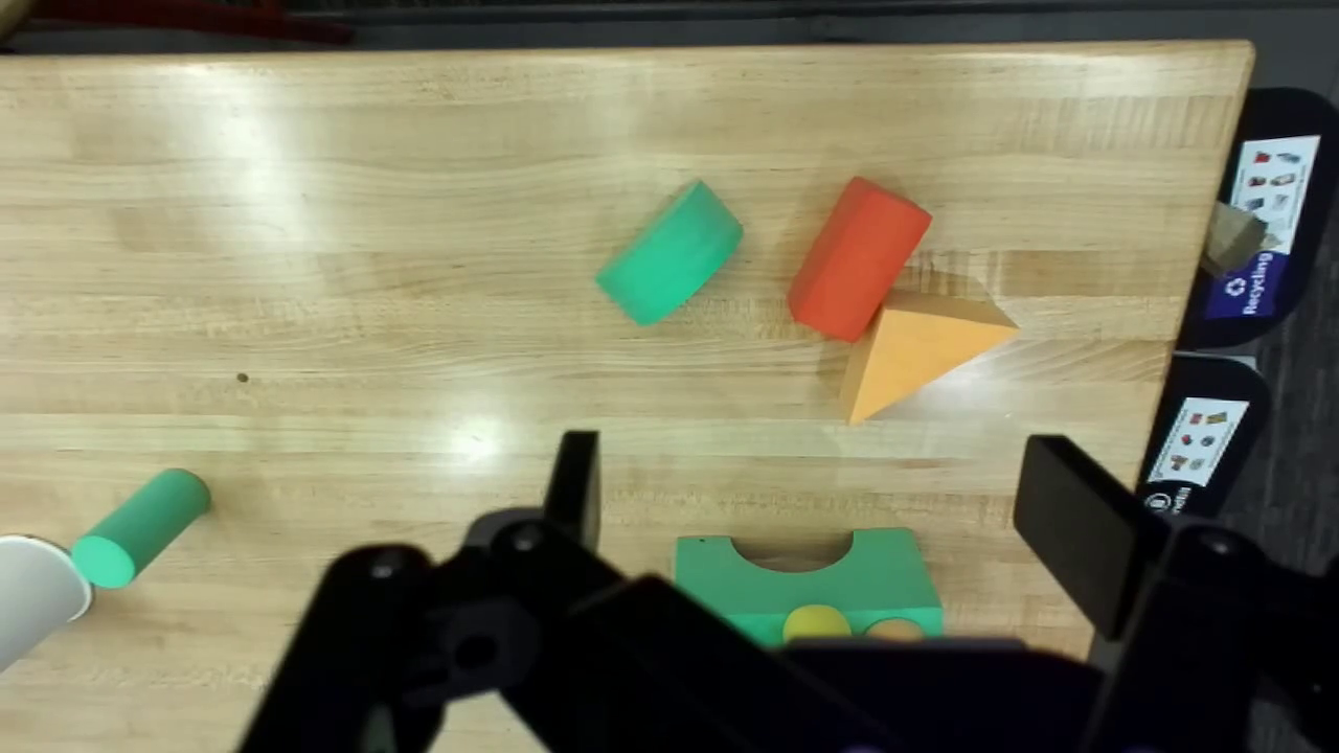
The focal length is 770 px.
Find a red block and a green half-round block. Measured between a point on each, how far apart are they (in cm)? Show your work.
Red block: at (876, 226), depth ≈ 37.4 cm
Green half-round block: at (681, 249), depth ≈ 38.2 cm
Gap in the image plane ≈ 9.5 cm
Depth gap = 38.2 - 37.4 = 0.8 cm
Total distance = sqrt(gap in the image plane^2 + depth gap^2) = sqrt(9.5^2 + 0.8^2) = 9.5 cm
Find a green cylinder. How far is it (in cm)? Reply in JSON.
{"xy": [128, 540], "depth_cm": 44.3}
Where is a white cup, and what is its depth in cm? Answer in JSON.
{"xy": [44, 587], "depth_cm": 51.7}
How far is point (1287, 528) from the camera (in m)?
1.611
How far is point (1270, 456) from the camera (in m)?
1.550
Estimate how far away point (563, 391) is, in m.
0.473
